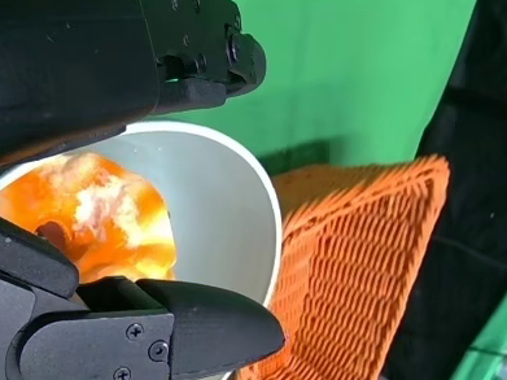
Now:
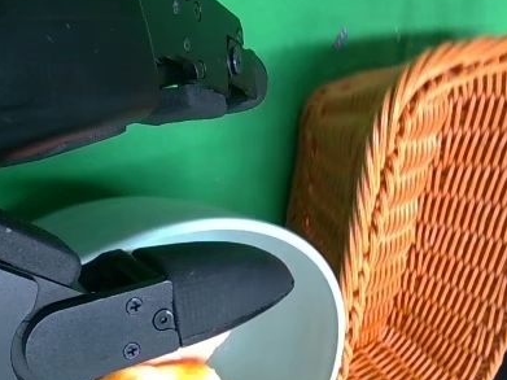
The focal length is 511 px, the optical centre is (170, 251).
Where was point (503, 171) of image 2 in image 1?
[369, 243]
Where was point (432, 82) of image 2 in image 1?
[294, 232]
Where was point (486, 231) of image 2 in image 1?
[360, 286]
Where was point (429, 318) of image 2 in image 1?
[323, 348]
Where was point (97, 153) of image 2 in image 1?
hidden
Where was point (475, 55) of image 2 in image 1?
[324, 208]
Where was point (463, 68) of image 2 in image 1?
[316, 218]
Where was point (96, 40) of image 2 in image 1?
on the gripper
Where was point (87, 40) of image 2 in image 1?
on the gripper
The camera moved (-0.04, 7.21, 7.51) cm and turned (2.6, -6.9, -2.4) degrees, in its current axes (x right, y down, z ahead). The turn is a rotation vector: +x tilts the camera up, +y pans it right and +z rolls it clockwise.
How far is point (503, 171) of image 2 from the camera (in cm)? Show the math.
Match in image 1: (369, 243)
Lens distortion: too large to triangulate
Depth: about 32.7 cm
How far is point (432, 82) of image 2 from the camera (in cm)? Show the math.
Match in image 1: (294, 232)
Lens distortion: small
Corrected for the turn = (294, 232) rotated by (-2.6, 6.9, 2.4) degrees = (362, 262)
Parallax in y = 262 - 82 = 180 px
Pixels from centre = 262 - 251 = 11 px
Depth = (focal length * move down - pixels from centre * move ahead) / parallax = (511 * 7.21 - 11 * 7.51) / 180 = (3684.31 - 82.61) / 180 = 3601.7 / 180 = 20.0 cm
